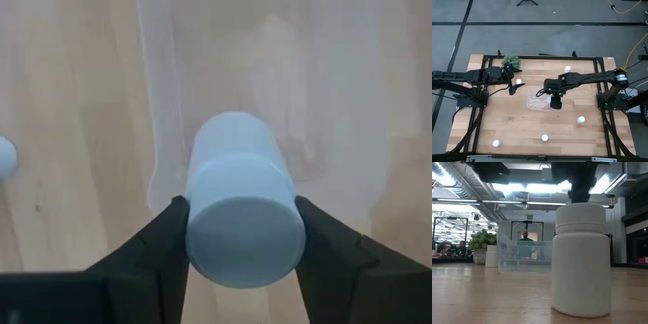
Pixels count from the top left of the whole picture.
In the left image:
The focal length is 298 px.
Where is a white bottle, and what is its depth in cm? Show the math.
Position in the image: (239, 206)
Edges: (189, 201), (294, 199)
Apparent span = √((294 − 189)² + (201 − 199)²) = 105 px
Physical span ≈ 3.3 cm
Distance = focal length × physical span / apparent span = 298 × 3.3 / 105 = 9.4 cm
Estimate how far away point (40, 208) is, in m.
0.29
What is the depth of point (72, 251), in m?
0.29
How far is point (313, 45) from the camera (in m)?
0.24
